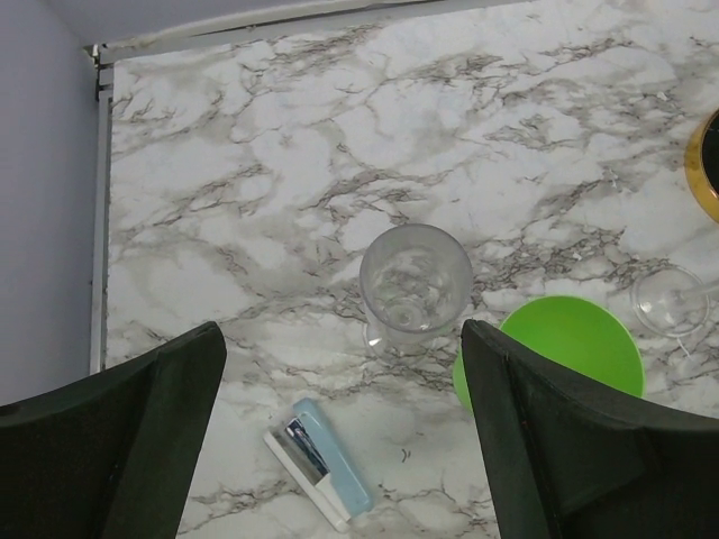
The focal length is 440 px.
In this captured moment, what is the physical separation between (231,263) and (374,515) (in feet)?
0.869

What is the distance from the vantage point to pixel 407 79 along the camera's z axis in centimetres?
47.9

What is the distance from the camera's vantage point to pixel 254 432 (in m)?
0.393

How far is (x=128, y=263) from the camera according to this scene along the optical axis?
1.447 feet

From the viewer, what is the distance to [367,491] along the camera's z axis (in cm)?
35.6

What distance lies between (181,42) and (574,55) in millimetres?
447

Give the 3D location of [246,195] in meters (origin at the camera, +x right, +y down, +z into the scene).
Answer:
(-0.120, -0.082, 0.453)

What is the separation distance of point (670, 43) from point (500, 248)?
1.003 ft

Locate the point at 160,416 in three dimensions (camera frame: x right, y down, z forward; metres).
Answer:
(-0.047, 0.032, 0.101)

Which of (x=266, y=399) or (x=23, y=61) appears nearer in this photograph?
(x=266, y=399)

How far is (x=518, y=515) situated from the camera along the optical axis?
99mm

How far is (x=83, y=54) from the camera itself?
524 mm

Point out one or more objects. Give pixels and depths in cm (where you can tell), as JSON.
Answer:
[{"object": "worktop", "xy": [281, 146], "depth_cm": 46.5}, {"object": "clear wine glass", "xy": [415, 279]}]

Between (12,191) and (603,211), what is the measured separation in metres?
0.550

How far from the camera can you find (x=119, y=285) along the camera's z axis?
1.429 ft

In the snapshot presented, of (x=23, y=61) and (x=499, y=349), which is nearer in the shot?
(x=499, y=349)

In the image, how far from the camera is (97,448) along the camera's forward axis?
0.077 m

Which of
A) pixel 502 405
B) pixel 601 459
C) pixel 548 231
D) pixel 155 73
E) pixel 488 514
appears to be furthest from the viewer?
pixel 155 73
